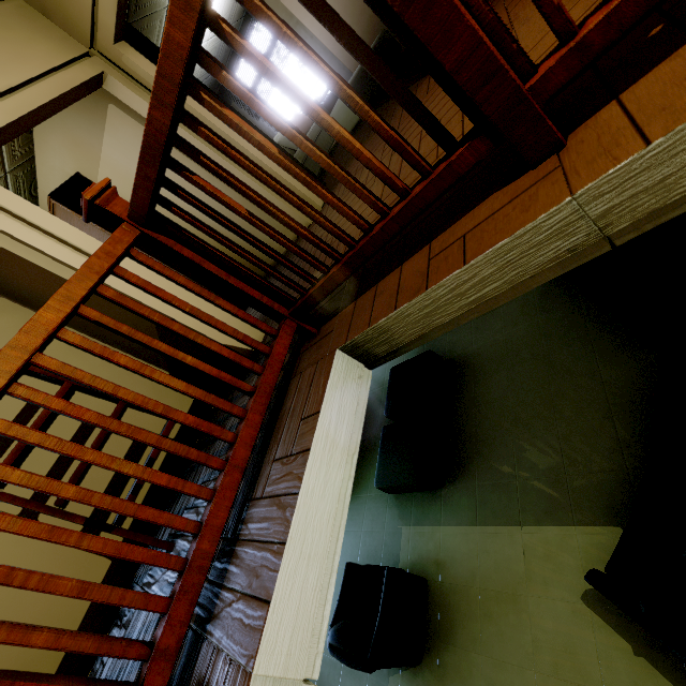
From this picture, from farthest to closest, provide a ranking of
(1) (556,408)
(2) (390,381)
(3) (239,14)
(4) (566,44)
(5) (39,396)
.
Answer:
(3) (239,14)
(2) (390,381)
(1) (556,408)
(5) (39,396)
(4) (566,44)

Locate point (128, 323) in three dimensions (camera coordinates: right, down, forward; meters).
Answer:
(-1.52, -0.14, 2.43)

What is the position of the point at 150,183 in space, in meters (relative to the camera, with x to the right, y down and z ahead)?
(-0.68, -0.56, 1.21)

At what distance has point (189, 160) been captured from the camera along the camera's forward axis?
353 cm

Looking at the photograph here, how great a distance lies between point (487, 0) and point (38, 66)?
342cm

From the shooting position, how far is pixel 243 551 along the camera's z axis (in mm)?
1205

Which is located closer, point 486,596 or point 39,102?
point 39,102

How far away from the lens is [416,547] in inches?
166

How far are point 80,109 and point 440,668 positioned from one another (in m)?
6.46

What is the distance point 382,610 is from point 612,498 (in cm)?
234

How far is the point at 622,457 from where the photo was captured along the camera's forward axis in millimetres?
2988

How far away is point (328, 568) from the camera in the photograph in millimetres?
1058

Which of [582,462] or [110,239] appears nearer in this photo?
[110,239]

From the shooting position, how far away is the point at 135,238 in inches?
53.9

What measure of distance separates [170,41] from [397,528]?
510cm

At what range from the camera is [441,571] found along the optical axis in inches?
150

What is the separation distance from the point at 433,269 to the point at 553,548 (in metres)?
3.27

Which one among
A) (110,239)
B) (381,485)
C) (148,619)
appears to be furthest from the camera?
(381,485)

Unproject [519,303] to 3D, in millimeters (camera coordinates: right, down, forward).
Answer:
(2476, -549, 4816)

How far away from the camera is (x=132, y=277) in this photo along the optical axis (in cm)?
132

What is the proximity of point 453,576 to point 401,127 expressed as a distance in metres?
4.30

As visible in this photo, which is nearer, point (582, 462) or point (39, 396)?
point (39, 396)

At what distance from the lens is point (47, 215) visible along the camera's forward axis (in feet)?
7.20
